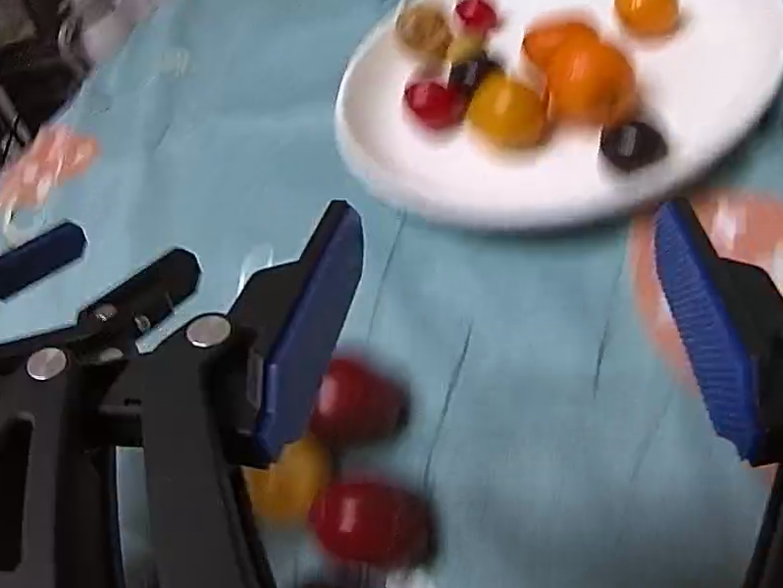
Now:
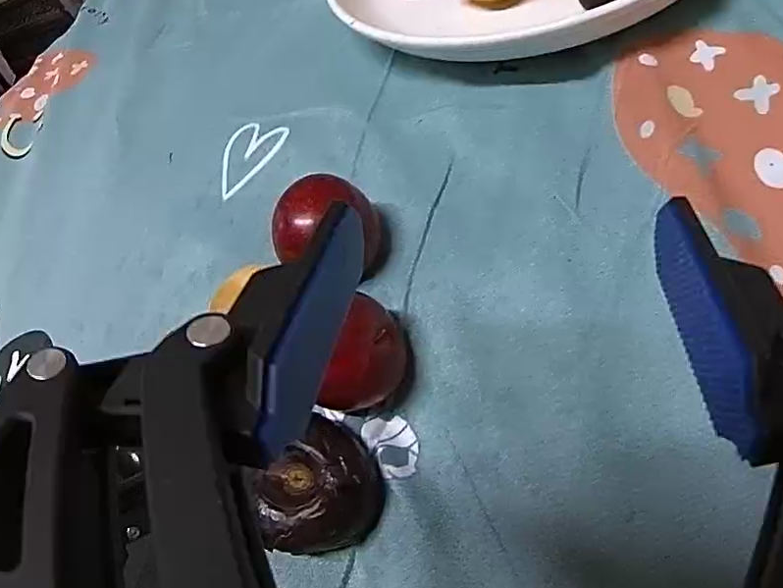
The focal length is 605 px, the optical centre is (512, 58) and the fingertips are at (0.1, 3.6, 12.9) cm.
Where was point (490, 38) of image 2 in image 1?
[509, 204]
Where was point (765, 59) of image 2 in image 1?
out of view
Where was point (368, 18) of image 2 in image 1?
[384, 158]
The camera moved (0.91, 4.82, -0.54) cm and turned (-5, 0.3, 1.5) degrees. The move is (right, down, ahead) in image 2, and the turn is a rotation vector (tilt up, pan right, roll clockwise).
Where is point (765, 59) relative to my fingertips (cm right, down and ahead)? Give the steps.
Same point in image 1: out of view, so can't triangulate
Depth by eye ≈ 23.1 cm
Right of the camera ≈ 10.3 cm
Down from the camera ≈ 0.0 cm
Offset = (right, down, depth) - fingertips = (10.3, 0.0, 23.1) - (0.1, 3.6, 12.9) = (10.2, -3.6, 10.2) cm
Would closing now pinch that exact spot? no
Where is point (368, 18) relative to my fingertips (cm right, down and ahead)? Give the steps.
Same point in image 1: (384, 158)
Lens distortion: small
Corrected for the turn = (384, 158) rotated by (5, -0.3, -1.5) degrees = (384, 108)
Disparity in y = 108 - 18 = 90 px
Pixels from centre = 108 - 58 = 50 px
Depth = (focal length · move down - pixels from centre · move ahead) / disparity = (605 · 4.82 - 50 · (-0.54)) / 90 = (2916.1 - (-27)) / 90 = 2943.1 / 90 = 32.7 cm
Right of the camera ≈ -8.0 cm
Down from the camera ≈ -2.2 cm
Offset = (right, down, depth) - fingertips = (-8.0, -2.2, 32.7) - (0.1, 3.6, 12.9) = (-8.1, -5.8, 19.8) cm
Would closing now pinch that exact spot? no
